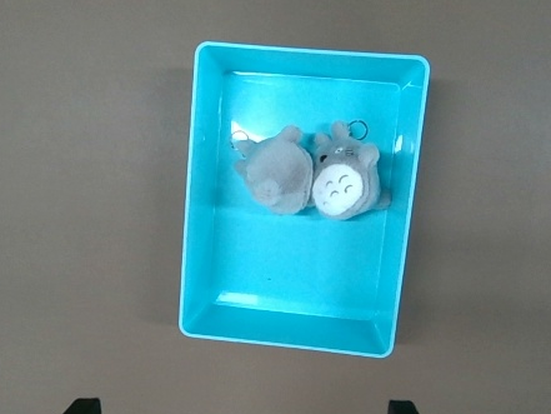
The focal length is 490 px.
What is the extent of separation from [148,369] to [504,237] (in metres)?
0.501

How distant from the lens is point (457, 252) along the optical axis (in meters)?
0.608

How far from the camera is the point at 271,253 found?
2.058 feet

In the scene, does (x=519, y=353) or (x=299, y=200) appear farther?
(x=519, y=353)

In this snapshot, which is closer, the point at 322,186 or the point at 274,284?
the point at 322,186

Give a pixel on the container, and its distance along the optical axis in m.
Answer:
[297, 273], 0.626 m

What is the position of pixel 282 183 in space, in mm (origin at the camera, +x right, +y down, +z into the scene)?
(8, -25, 538)

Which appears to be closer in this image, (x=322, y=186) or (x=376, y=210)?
(x=322, y=186)

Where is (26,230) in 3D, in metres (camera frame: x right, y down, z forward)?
(-0.336, 0.033, 0.651)

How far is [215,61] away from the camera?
0.567m

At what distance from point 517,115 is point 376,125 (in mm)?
169

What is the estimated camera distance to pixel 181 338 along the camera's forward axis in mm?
646

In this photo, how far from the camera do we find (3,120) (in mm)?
641

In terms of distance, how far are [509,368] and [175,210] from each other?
1.579 feet

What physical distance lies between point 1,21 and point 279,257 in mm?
463

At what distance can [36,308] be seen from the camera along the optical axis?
658mm

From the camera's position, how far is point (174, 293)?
642 mm

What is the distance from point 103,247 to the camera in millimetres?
644
